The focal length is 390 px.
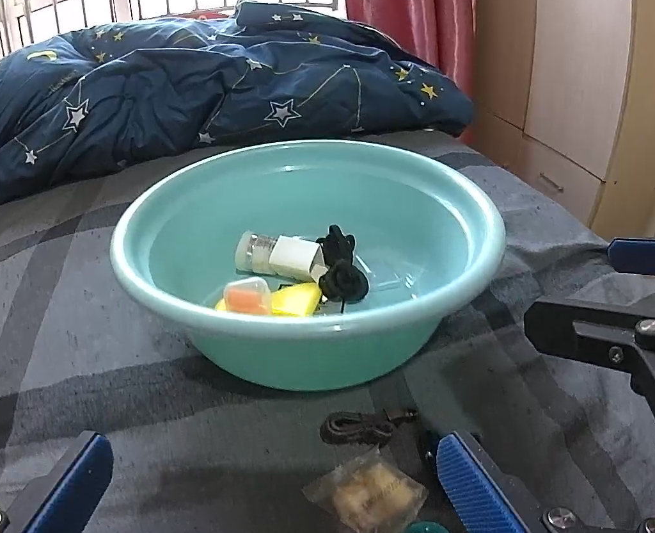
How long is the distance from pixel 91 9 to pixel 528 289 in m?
1.981

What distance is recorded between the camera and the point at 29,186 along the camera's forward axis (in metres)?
0.524

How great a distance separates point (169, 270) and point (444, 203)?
0.738 feet

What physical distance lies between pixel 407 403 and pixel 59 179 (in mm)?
640

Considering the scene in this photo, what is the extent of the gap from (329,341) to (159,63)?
602 millimetres

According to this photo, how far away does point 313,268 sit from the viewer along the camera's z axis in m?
0.324

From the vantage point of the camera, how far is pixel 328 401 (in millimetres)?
239

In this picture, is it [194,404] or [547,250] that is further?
[547,250]

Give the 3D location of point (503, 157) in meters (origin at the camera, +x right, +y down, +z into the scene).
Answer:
(0.638, -0.404, 1.281)

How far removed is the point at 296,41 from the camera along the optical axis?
67.9 cm

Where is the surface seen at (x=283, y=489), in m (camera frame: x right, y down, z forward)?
(-0.021, 0.120, 0.188)

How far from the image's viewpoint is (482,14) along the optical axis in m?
1.118

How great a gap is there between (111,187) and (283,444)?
0.496 m

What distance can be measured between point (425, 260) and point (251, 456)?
21.6 cm

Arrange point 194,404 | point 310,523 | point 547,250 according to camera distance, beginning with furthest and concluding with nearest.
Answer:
point 547,250
point 194,404
point 310,523

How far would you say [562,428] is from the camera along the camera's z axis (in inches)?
8.47

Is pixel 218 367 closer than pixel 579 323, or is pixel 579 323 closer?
pixel 579 323

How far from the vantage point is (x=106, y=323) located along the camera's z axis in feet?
0.959

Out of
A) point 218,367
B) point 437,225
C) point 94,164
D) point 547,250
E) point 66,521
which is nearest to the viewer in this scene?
point 66,521

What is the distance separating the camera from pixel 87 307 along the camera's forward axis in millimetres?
308

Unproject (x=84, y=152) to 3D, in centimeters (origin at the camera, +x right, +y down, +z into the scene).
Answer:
(-37.3, -19.5, 51.9)

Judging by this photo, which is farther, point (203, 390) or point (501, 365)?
point (501, 365)

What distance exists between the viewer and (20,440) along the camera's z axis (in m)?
0.192
